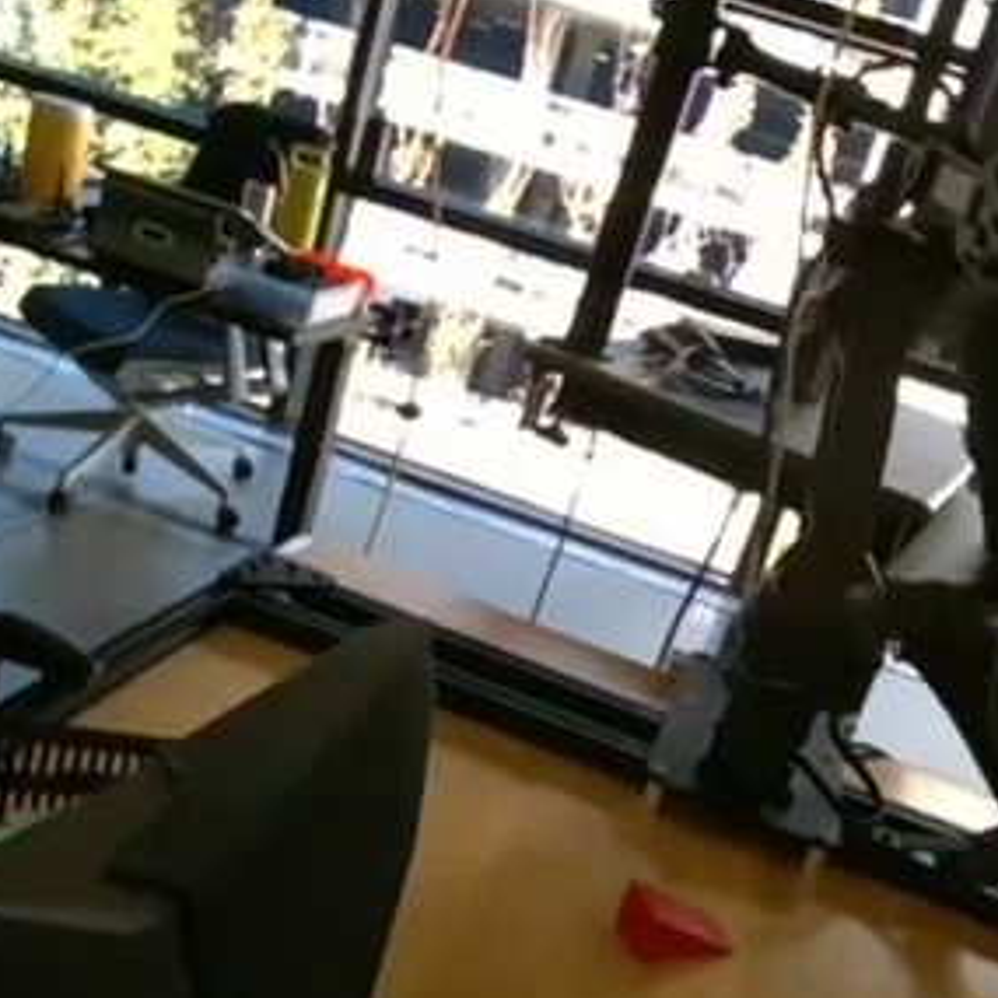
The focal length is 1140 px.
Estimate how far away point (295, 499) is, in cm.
255.7
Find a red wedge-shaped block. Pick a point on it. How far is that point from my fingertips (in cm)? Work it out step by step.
Where the fingertips would meet: pixel (707, 681), depth ≈ 11.0 cm
Red wedge-shaped block: pixel (667, 919), depth ≈ 59.2 cm
Forward = object depth - fingertip depth = 59.2 - 11.0 = 48.2 cm
Right of the fingertips ≈ 2.4 cm
Down from the fingertips ≈ 20.9 cm
Straight-line distance = √(forward² + right² + down²) = √(48.2² + 2.4² + 20.9²) = 52.6 cm
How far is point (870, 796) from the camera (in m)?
0.760
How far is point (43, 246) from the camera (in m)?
2.113
